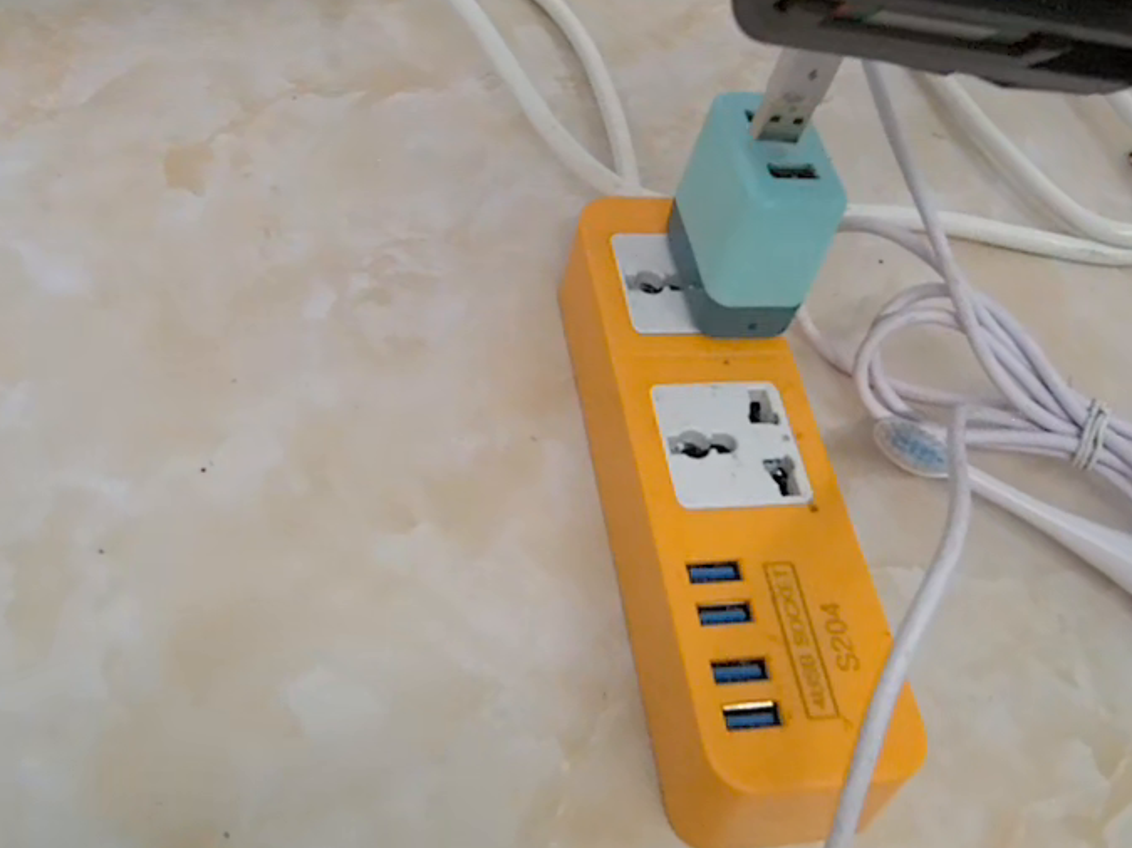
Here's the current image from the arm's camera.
To get to the teal adapter, what vertical direction in the photo does the orange power strip need to move in?
up
Is the teal adapter less than 0.02 metres wide from edge to edge?
No
